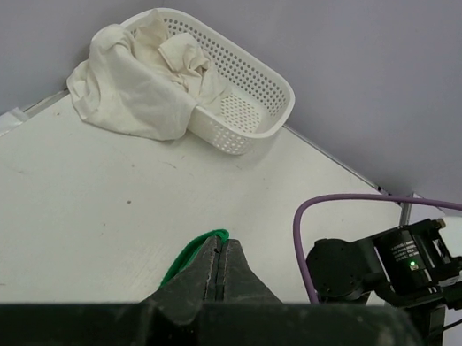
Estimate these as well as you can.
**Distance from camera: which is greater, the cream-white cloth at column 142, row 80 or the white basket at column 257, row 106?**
The white basket sits farther back.

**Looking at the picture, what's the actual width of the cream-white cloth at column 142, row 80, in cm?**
27.2 centimeters

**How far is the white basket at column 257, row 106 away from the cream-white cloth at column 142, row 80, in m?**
~0.286 meters

